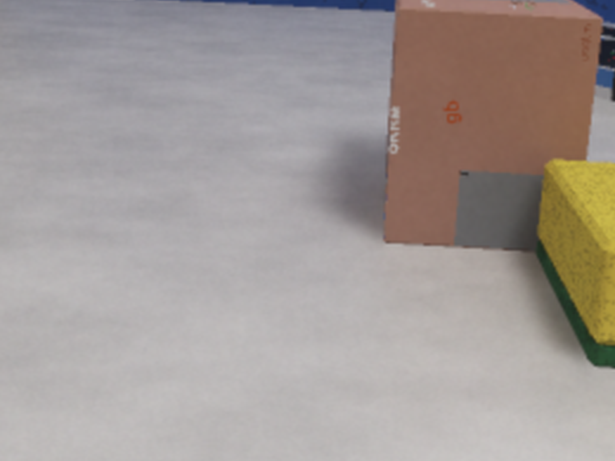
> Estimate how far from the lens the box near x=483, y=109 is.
38.4 centimeters.
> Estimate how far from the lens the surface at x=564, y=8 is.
39.9 centimeters.
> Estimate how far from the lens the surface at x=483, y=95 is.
38.3 centimeters.
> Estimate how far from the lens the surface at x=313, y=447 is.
24.9 centimeters.
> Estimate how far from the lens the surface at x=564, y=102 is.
38.2 centimeters.
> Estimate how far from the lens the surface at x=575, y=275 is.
32.3 centimeters.
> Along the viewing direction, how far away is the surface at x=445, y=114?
38.6 centimeters.
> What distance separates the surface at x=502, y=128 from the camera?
38.6 centimeters.
